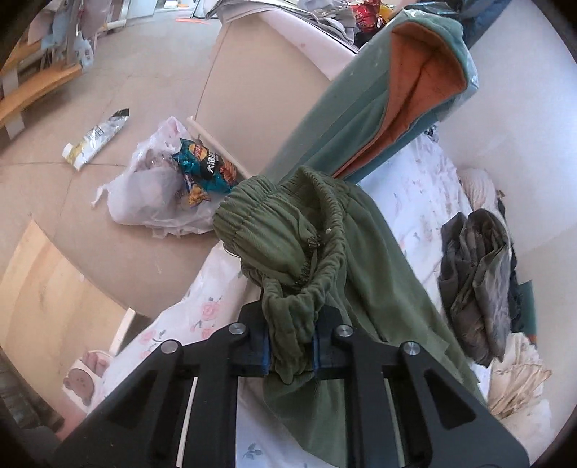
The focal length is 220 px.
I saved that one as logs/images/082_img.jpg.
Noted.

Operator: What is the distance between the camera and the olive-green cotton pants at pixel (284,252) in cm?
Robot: about 10.3cm
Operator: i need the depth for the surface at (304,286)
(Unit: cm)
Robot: about 10.2cm
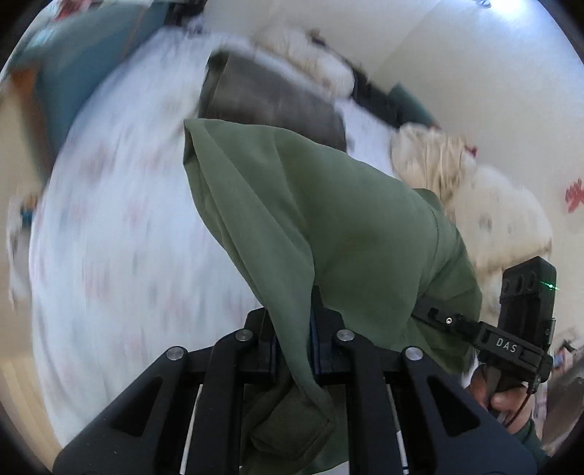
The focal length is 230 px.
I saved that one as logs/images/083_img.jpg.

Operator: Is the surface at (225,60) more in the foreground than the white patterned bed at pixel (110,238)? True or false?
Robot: false
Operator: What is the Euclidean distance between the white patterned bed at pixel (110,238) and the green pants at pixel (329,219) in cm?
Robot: about 26.9cm
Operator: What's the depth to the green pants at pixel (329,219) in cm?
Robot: about 13.2cm
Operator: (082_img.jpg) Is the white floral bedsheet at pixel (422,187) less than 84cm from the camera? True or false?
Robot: true
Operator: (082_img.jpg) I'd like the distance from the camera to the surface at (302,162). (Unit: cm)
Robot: about 22.1cm
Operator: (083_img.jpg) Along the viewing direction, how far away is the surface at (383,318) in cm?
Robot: about 13.3cm
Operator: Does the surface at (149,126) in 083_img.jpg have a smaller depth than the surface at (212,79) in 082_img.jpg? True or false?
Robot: true
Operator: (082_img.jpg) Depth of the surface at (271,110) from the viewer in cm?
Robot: about 43.2cm
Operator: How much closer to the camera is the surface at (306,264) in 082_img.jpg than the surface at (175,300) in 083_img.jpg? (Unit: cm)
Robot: 12.5cm
